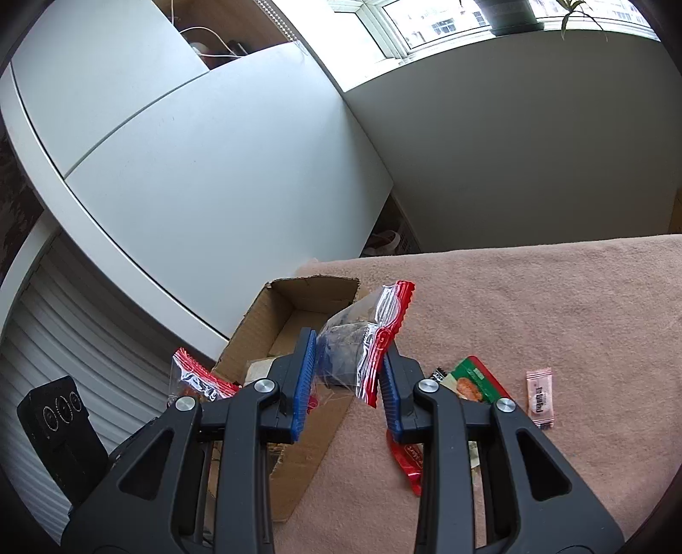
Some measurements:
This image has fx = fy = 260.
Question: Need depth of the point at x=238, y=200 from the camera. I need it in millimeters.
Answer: approximately 389 mm

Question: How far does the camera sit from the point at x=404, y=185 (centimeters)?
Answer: approximately 75.0 cm

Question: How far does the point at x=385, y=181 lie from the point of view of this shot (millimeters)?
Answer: approximately 730 mm

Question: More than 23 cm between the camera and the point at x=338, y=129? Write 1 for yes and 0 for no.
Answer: 1

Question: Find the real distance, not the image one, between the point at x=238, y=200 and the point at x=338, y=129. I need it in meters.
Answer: approximately 0.337 m

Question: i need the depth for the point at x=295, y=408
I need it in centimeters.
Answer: approximately 7.4 cm

